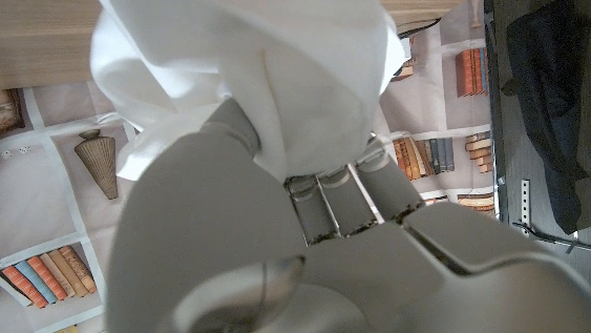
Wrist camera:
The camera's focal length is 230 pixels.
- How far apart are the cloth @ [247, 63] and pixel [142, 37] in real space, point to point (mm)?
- ~44 millimetres.
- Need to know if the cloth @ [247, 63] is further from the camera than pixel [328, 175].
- Nope.
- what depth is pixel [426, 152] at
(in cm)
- ~67.3 centimetres.
